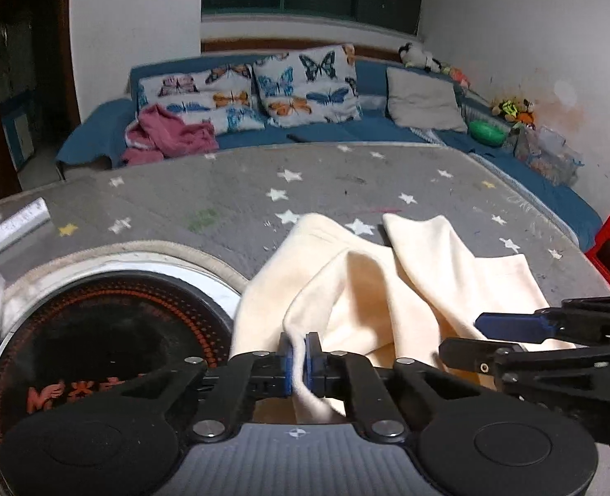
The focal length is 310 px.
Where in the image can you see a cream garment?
[384,289]

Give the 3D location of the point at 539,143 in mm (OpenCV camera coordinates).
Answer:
(1469, -680, 1438)

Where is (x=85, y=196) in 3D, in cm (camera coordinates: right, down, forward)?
(-32.5, -8.1, 36.9)

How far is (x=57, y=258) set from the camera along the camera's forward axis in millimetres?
265

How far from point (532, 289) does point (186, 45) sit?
1.788 metres

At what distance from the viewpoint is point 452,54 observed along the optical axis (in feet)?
7.187

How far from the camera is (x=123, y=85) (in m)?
1.287

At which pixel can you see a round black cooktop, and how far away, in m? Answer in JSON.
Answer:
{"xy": [103, 347], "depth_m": 0.196}

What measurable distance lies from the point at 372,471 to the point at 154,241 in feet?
1.027

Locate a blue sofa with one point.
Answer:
(338, 132)

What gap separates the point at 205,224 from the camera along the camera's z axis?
331 mm

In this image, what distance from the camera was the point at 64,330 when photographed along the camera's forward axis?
200mm

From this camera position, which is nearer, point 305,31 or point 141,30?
point 141,30

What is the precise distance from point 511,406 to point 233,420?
0.069m

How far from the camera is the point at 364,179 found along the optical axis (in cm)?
45.4

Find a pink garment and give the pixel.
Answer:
(169, 134)

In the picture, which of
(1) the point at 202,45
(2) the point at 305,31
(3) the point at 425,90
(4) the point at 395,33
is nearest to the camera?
(1) the point at 202,45

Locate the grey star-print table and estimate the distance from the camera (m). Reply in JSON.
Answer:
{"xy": [223, 198], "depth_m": 0.377}

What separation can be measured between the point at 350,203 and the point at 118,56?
64.57 inches

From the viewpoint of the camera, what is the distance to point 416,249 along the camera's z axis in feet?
0.988

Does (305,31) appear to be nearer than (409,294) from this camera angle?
No

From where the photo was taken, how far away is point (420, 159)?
0.567 meters
